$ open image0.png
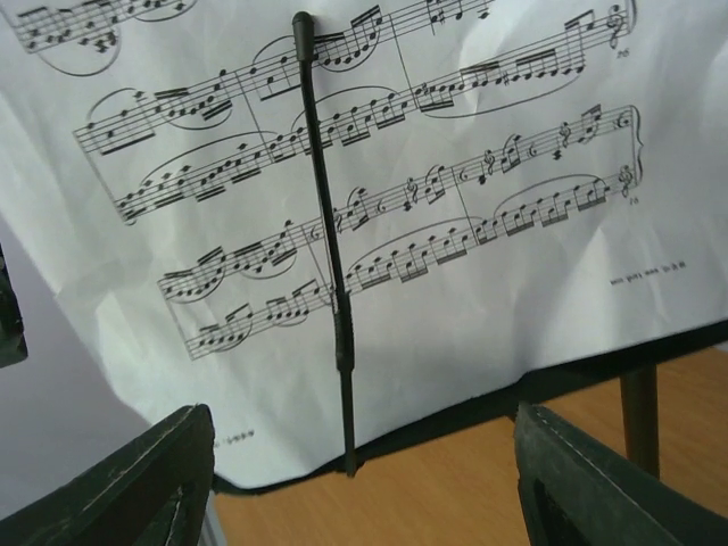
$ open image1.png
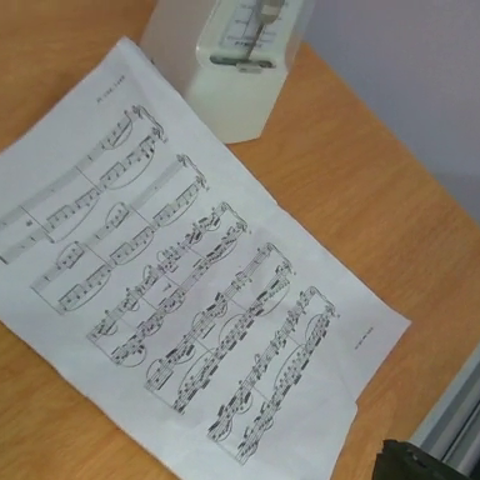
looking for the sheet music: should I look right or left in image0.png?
right

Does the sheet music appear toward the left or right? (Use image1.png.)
left

